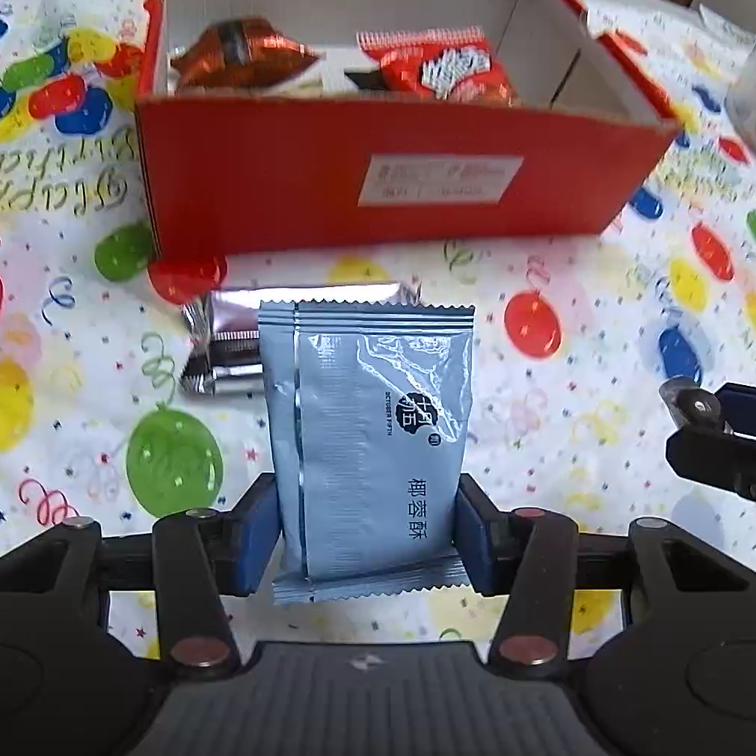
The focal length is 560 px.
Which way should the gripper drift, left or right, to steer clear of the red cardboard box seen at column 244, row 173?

Right

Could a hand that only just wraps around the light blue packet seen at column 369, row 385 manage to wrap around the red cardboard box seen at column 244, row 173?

No

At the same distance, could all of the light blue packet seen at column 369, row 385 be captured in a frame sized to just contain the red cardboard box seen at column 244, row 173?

Yes

